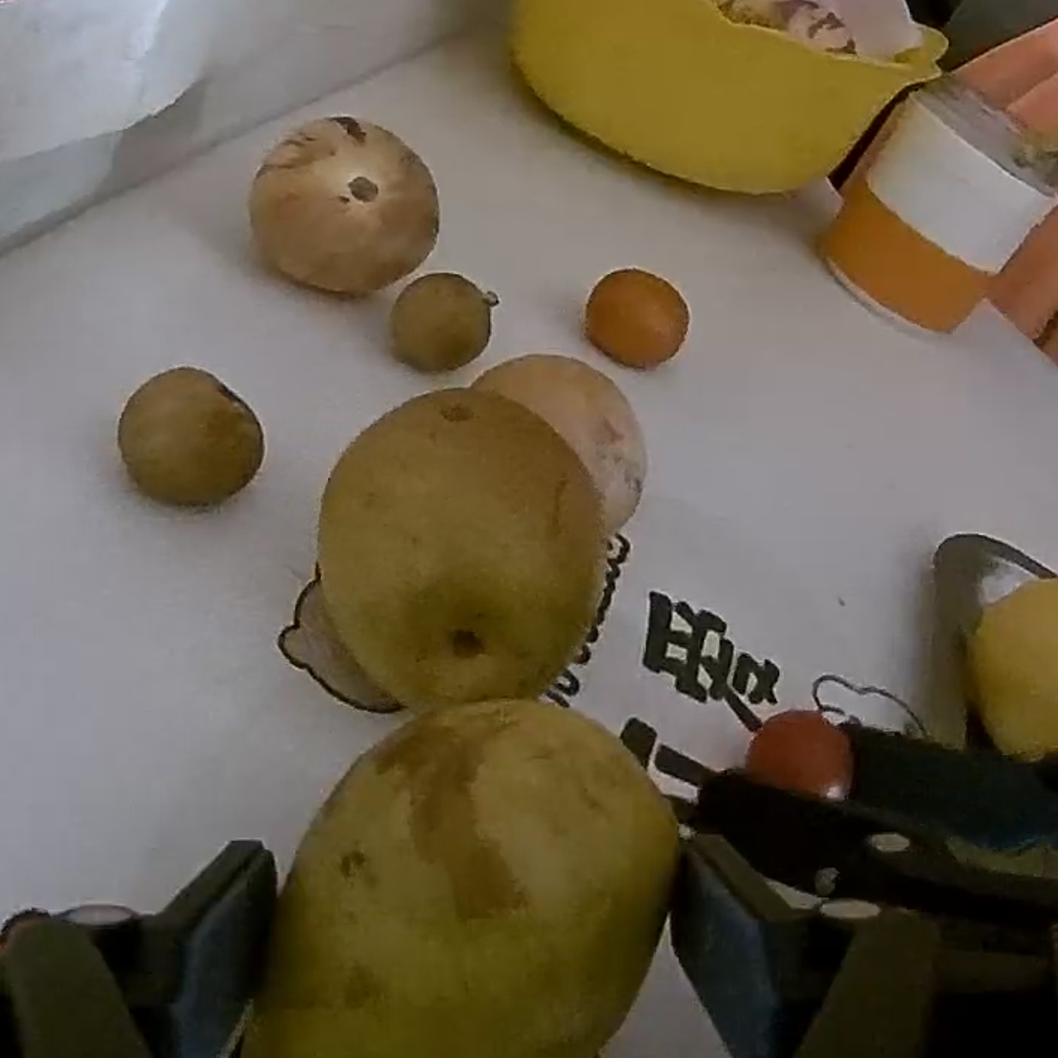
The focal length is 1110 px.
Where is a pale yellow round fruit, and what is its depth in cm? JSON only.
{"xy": [475, 898], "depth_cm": 11.9}
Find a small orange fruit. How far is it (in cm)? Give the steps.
Pixel: (633, 309)
Edges: (589, 295), (682, 341)
Size in pixels = sqrt((682 - 589)^2 + (341 - 295)^2) = 104 px
Physical size: about 3.2 cm
Distance = focal length * physical size / size in pixels = 1110 * 3.2 / 104 = 34.2 cm
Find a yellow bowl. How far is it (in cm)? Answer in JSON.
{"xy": [726, 105], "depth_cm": 41.2}
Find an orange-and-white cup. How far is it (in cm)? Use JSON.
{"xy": [950, 188], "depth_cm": 42.7}
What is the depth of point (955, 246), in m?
0.442
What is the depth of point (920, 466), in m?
0.385
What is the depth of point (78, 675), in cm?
18.6
